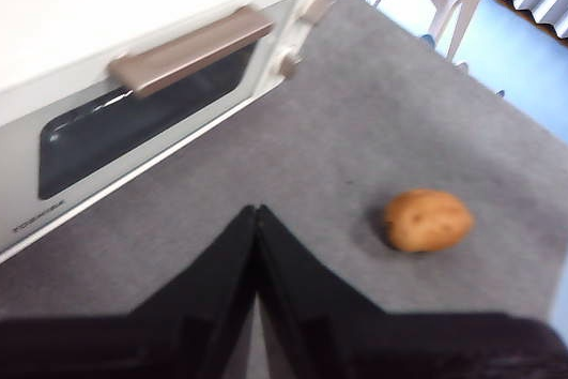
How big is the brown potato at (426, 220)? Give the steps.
Physical span ≈ 9.2 cm
Edges: (385, 220), (473, 220)
Span in the image = 473 − 385 = 88 px
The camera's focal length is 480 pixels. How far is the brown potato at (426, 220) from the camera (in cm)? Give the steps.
Depth = focal length × physical span ÷ span in the image = 480 × 9.2 ÷ 88 = 50.2 cm
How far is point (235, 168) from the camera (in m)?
0.511
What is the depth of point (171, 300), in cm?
8.3
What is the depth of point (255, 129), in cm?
55.8
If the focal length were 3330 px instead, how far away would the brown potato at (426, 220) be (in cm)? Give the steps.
Depth = focal length × physical span ÷ span in the image = 3330 × 9.2 ÷ 88 = 348.1 cm
